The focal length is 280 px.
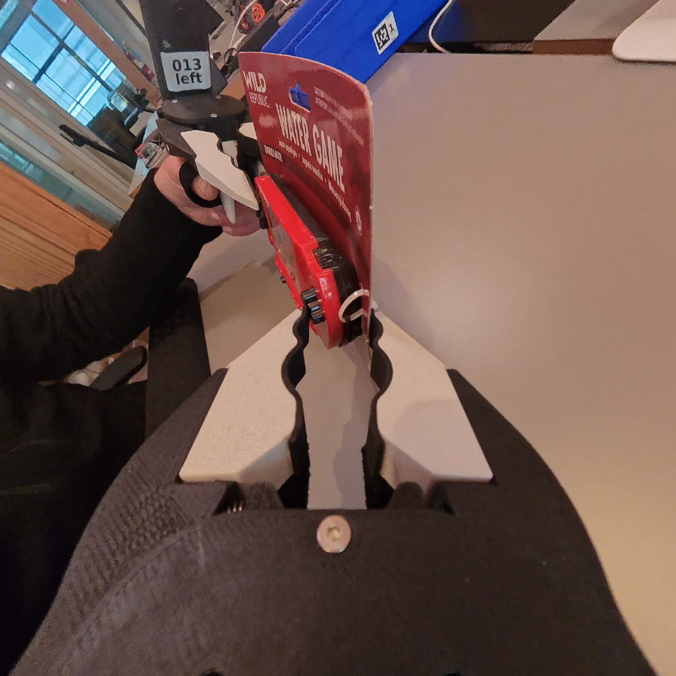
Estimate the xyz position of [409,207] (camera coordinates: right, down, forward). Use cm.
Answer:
(7.5, -13.6, 29.7)

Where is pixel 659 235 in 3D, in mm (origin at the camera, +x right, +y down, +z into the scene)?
(195, -62, 172)

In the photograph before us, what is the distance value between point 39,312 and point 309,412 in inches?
15.89

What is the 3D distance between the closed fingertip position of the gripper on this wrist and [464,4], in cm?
58.5

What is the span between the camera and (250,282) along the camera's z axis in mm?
400

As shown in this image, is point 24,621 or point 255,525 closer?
point 255,525

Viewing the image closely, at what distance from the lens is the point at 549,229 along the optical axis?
21.0 cm

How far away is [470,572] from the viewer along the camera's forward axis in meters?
0.045

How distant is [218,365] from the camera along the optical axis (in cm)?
35.5

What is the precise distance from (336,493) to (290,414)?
0.162 metres

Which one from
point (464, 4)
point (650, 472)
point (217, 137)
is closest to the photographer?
point (650, 472)

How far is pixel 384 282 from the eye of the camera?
27.1 cm

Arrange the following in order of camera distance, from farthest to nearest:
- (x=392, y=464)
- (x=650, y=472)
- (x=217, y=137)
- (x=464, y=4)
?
(x=464, y=4) > (x=217, y=137) > (x=650, y=472) > (x=392, y=464)

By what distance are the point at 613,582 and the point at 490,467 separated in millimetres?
133

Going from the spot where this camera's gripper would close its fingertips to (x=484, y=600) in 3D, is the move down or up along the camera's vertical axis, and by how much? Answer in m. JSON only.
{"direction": "down", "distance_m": 0.054}

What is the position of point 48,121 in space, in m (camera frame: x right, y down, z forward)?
(-3.748, -2.793, 3.667)

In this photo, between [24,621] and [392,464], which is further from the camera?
[24,621]

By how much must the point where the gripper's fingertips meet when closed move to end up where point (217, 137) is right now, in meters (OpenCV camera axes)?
(-0.101, -0.151, 0.082)

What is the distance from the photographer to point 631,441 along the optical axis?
0.141 metres

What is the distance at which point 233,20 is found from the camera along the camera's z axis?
84.6 centimetres

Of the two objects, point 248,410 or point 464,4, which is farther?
point 464,4

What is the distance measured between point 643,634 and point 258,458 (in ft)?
0.585

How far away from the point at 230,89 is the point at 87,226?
0.471 meters

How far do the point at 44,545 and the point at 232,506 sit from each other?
35.8cm

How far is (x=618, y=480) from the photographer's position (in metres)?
0.138

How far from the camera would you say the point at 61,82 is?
13.394 ft

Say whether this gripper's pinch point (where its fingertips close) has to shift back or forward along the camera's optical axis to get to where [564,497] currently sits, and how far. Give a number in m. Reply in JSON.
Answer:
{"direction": "back", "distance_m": 0.094}
